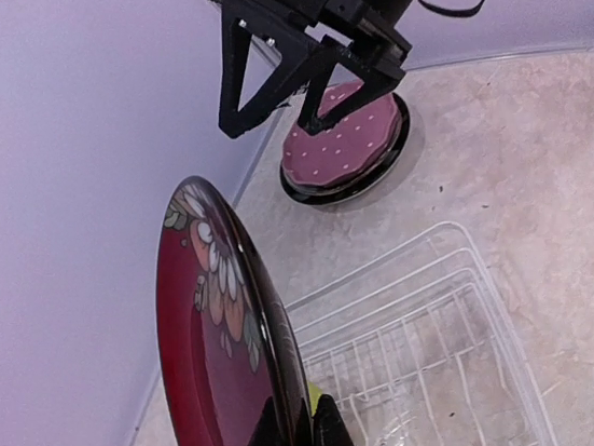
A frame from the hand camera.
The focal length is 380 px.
How much distance separates the camera from point (355, 270)?
A. 0.47m
B. 0.22m
A

How much distance separates the camera from point (11, 421)?
A. 0.41m
B. 0.65m
A

How much distance separates the camera from point (418, 97)?
A. 0.56m
B. 1.09m
A

